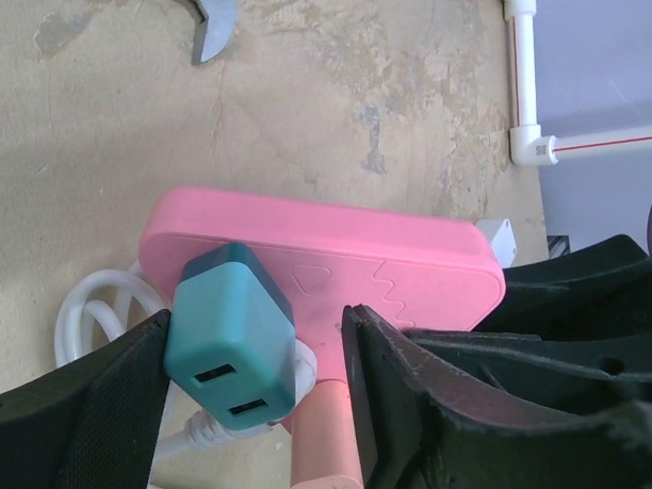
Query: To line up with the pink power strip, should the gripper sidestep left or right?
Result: right
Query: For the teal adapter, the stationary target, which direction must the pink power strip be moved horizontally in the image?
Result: left
